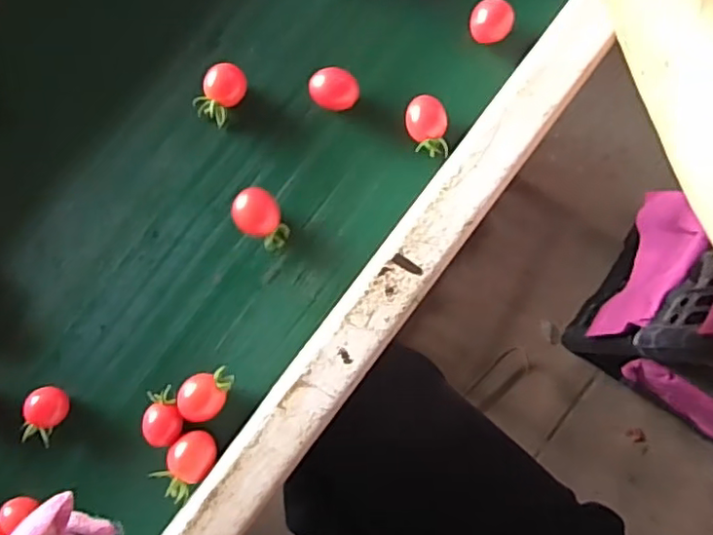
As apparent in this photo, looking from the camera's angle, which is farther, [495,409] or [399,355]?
[495,409]

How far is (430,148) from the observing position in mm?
383

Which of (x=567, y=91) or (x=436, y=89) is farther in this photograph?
(x=436, y=89)

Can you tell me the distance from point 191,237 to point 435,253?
6.17 inches

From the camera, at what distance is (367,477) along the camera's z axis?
0.491 metres

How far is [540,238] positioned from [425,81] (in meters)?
0.583

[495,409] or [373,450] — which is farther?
[495,409]

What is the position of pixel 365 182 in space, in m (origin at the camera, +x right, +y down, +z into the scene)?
(0.006, -0.055, 0.390)

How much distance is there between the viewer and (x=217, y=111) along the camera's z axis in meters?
0.381

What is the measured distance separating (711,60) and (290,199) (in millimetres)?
236

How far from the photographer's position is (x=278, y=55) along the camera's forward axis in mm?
395

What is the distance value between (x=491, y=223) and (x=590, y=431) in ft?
1.135

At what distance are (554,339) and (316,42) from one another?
2.138 feet

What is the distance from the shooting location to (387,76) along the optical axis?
39.1cm

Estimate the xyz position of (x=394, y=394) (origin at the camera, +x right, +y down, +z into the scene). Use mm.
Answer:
(30, 103, 501)

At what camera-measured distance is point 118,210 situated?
1.244 ft

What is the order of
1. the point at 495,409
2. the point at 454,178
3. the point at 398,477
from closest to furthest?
the point at 454,178 < the point at 398,477 < the point at 495,409

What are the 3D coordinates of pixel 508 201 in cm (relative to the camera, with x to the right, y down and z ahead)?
(22.6, -9.9, 91.8)

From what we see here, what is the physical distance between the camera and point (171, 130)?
38.6cm

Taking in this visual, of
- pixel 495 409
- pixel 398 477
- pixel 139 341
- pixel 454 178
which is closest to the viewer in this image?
pixel 454 178

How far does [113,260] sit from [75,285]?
28 mm

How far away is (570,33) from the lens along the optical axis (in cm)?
34.9

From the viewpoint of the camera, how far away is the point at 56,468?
367 mm
